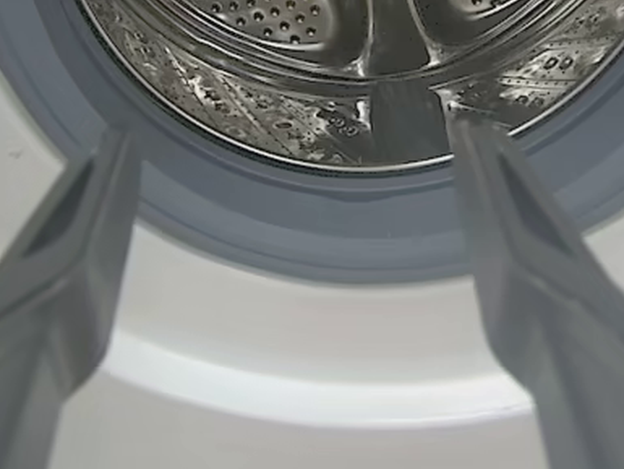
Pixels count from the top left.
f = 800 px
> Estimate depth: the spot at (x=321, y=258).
40.4 centimeters
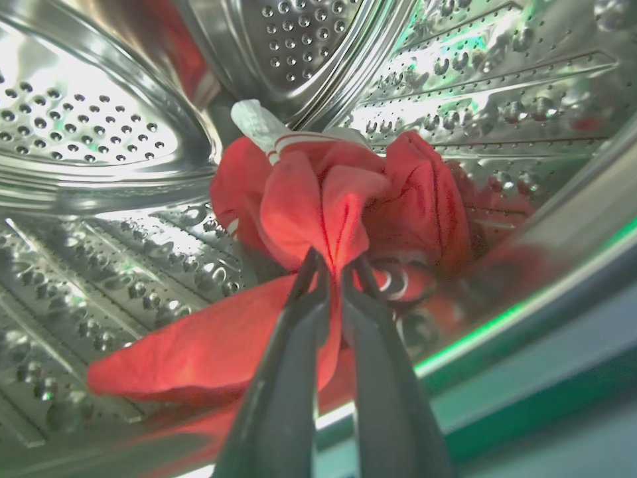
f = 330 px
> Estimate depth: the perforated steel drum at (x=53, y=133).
30.2 centimeters
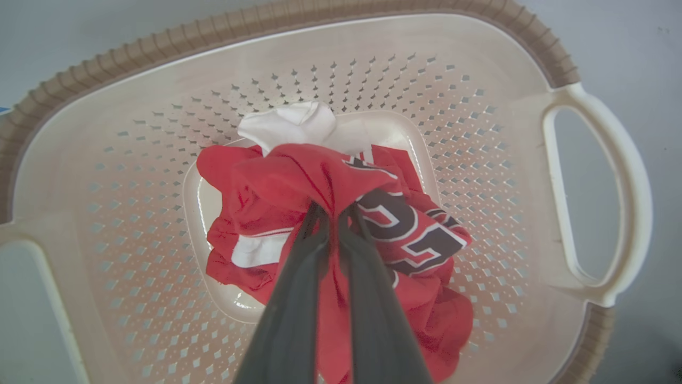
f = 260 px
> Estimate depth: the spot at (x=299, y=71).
16.2 centimeters
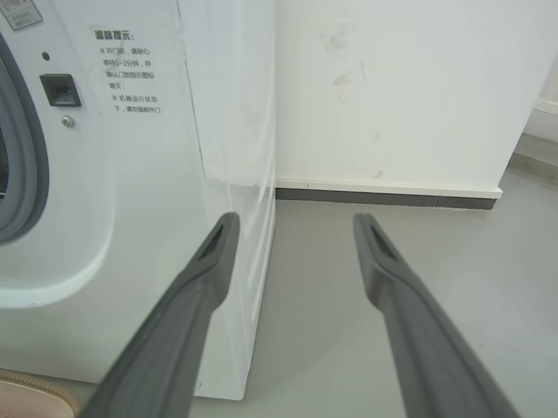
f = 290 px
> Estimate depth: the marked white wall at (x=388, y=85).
71.8 centimeters
